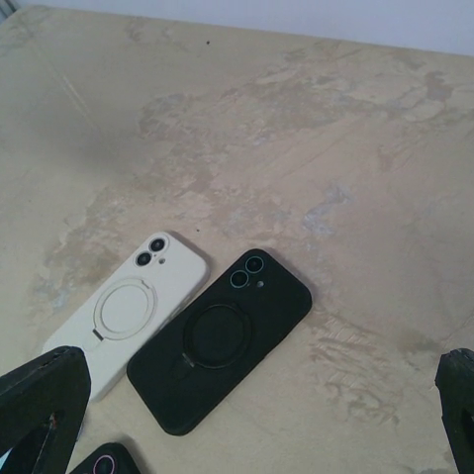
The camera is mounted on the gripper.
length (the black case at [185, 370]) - 150mm.
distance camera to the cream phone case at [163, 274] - 345mm.
